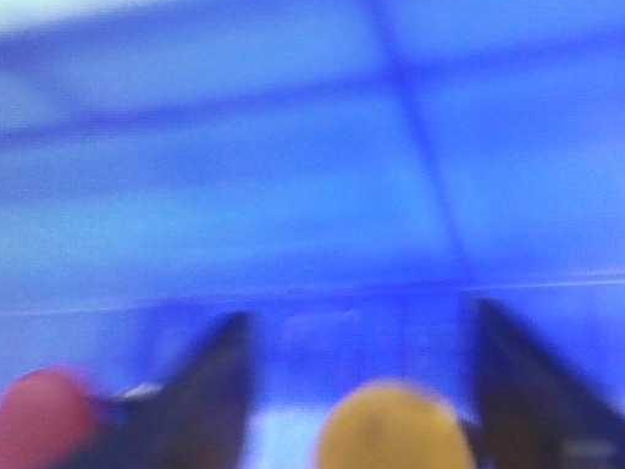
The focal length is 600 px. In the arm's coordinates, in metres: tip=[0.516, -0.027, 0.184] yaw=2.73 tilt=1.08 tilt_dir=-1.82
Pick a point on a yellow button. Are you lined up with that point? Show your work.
Yellow button: pixel (394, 443)
Where the gripper would land if lowered vertically: (395, 395)
Error right in the image ~ -0.001 m
Error up in the image ~ -0.010 m
Image right, in the arm's axes = (cos(yaw), sin(yaw)) = (cos(2.73), sin(2.73)) = (-0.916, 0.400)
Image up, in the arm's axes = (-sin(yaw), cos(yaw)) = (-0.400, -0.916)
Move = error right * image right + error up * image up = -0.001 * (-0.916, 0.400) + (-0.010) * (-0.400, -0.916) = (0.005, 0.009) m
Goal = tip + move = (0.516, -0.027) + (0.005, 0.009) = (0.521, -0.018) m
Length of the move = sqrt(0.005**2 + 0.009**2) = 0.010 m
Lined up (within 0.02 m)? 0.010 < 0.02, so yes
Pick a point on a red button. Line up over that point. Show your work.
Red button: pixel (34, 426)
Where the gripper would land if lowered vertically: (395, 395)
Error right in the image ~ -0.094 m
Error up in the image ~ 0.004 m
Image right, in the arm's axes = (cos(yaw), sin(yaw)) = (cos(2.73), sin(2.73)) = (-0.916, 0.400)
Image up, in the arm's axes = (-sin(yaw), cos(yaw)) = (-0.400, -0.916)
Move = error right * image right + error up * image up = -0.094 * (-0.916, 0.400) + 0.004 * (-0.400, -0.916) = (0.085, -0.041) m
Goal = tip + move = (0.516, -0.027) + (0.085, -0.041) = (0.601, -0.068) m
Length of the move = sqrt(0.085**2 + (-0.041)**2) = 0.094 m
Lined up before the move (within 0.02 m)? 0.094 >= 0.02, so no
